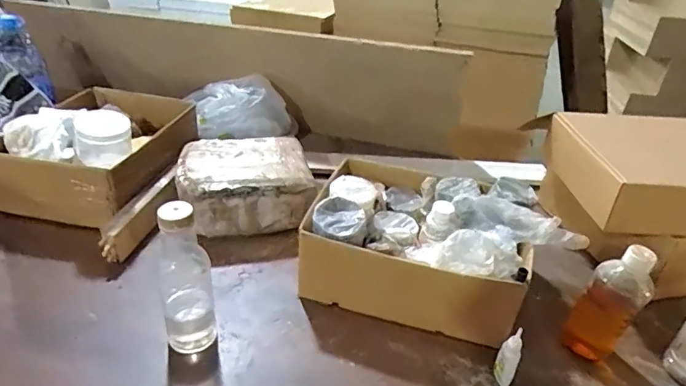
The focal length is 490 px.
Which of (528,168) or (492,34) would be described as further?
(492,34)

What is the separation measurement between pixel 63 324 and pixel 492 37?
140.1 cm

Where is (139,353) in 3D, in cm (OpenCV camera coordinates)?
(-26.1, 20.6, 62.2)

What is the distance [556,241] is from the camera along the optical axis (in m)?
0.663

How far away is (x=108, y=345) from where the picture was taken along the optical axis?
0.640 meters

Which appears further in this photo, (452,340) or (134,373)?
(452,340)

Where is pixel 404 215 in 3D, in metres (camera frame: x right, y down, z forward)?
(0.101, 0.037, 0.793)

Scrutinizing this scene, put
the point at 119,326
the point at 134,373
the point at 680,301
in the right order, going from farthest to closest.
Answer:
1. the point at 680,301
2. the point at 119,326
3. the point at 134,373

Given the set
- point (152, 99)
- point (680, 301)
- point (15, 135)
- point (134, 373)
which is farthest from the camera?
point (152, 99)

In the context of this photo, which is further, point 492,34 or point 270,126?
point 492,34

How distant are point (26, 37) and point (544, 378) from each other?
123.4 cm

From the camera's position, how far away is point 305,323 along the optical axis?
2.292ft

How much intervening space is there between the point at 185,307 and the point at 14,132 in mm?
490

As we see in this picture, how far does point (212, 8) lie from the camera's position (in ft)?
8.654

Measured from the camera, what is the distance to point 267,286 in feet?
2.462

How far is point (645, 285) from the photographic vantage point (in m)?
0.580

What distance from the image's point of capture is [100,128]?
86.9 cm

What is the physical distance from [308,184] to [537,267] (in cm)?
42.5

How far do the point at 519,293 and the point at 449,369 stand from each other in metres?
0.135

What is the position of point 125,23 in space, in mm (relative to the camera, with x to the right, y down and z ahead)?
(-476, -370, 1062)

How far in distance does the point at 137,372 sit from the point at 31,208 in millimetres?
406

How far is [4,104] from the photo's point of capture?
95.4cm

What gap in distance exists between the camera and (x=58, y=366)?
617mm
